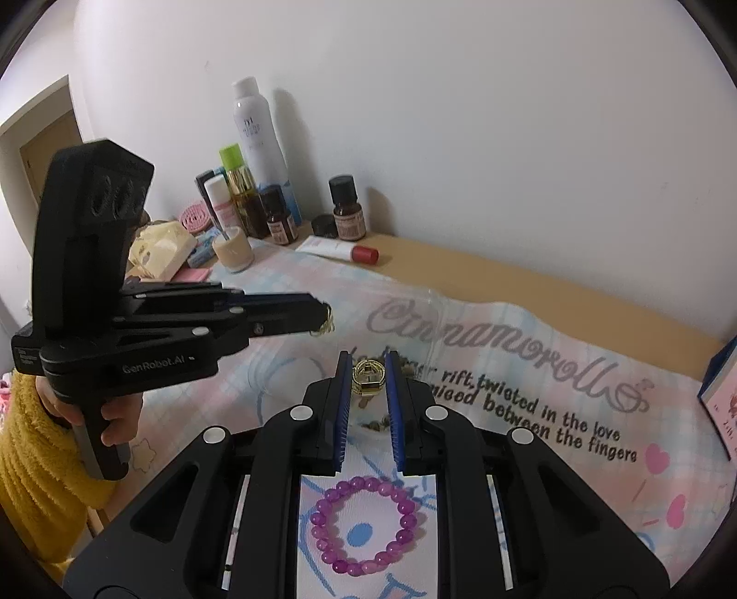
### At what distance from the camera does point 436,93 appear?
22.7 centimeters

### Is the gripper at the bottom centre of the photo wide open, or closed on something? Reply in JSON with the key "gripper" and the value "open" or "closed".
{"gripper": "closed"}

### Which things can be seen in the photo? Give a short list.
grippers, purple bead bracelet, gold ring, clear container, bottles, small jar, printed cloth

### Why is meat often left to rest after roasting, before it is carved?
Resting helps the meat keep more of its juices when it is cut.

### Based on this photo, what's the distance between the pastel printed cloth at 530,383 and point 425,363?
8.5 centimeters

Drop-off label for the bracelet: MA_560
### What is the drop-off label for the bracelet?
MA_560

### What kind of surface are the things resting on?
a table covered with a pastel printed cloth

### Tell me the distance from the camera to point 266,374.
22.7 centimeters

### How far off is the pastel printed cloth at 530,383 from whoever took this picture?
17.8 centimeters

